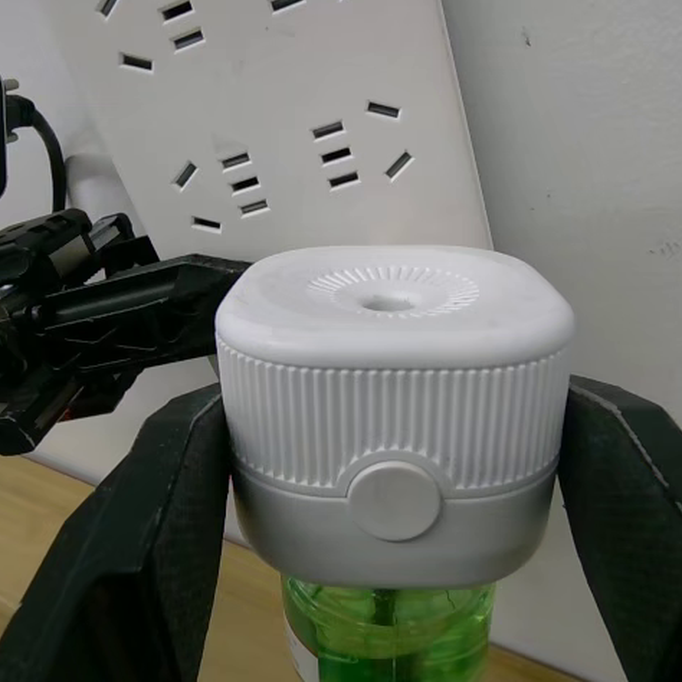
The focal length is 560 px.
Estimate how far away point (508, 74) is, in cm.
15.1
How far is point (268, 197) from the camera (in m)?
0.156
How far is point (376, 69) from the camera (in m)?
0.135
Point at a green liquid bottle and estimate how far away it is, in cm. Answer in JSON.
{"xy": [387, 630], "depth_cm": 9.7}
